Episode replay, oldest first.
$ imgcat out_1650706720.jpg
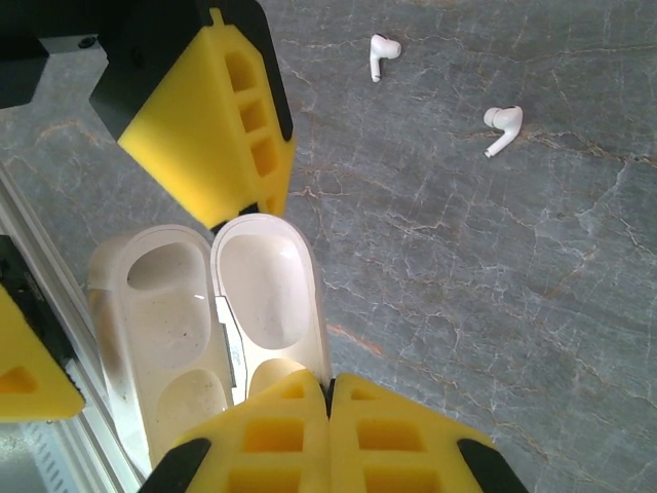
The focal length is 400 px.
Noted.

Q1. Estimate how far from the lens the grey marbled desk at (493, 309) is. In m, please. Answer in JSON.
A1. {"value_m": 0.249}

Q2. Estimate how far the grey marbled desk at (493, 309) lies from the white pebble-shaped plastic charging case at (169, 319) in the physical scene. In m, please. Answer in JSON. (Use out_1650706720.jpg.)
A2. {"value_m": 0.208}

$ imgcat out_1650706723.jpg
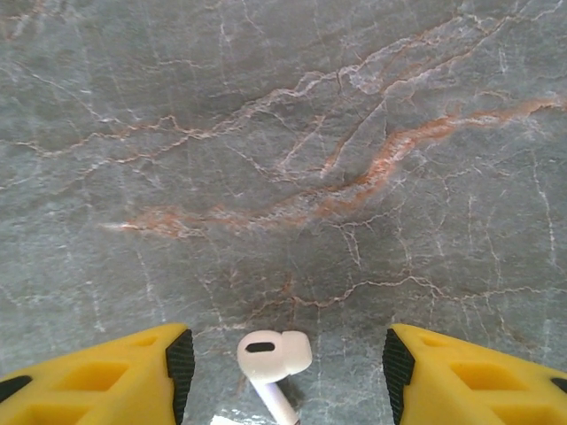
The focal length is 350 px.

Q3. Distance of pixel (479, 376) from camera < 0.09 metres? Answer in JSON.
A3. {"value": true}

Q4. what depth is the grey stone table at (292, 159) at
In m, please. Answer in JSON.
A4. {"value_m": 0.113}

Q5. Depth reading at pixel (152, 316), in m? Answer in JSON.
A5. {"value_m": 0.121}

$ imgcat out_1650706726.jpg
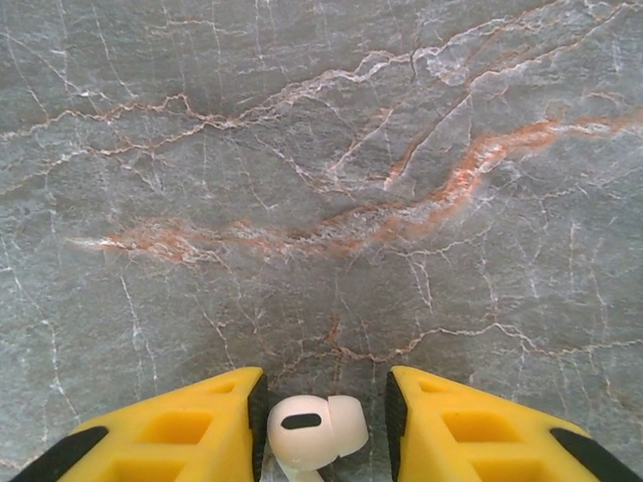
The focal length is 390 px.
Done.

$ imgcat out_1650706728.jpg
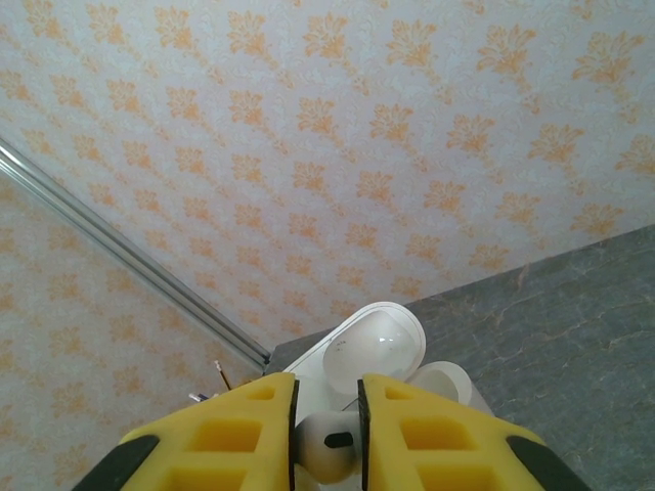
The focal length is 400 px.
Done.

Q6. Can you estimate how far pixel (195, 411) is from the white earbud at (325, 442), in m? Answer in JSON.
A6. {"value_m": 0.026}

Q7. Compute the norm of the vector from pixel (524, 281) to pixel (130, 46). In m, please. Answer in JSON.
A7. {"value_m": 0.610}

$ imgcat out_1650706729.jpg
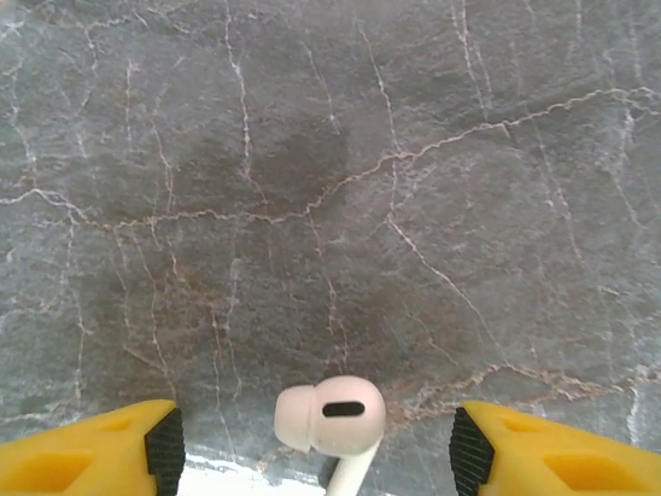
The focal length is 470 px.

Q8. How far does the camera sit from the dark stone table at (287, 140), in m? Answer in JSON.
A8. {"value_m": 0.093}

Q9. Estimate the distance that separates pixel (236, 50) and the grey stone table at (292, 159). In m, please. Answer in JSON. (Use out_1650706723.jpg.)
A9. {"value_m": 0.042}

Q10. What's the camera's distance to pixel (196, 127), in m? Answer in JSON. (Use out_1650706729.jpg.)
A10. {"value_m": 0.090}

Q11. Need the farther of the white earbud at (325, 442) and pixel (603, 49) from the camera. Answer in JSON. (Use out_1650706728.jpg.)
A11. {"value": "pixel (603, 49)"}

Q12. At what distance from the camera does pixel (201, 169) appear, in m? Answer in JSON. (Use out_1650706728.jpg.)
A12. {"value_m": 0.614}

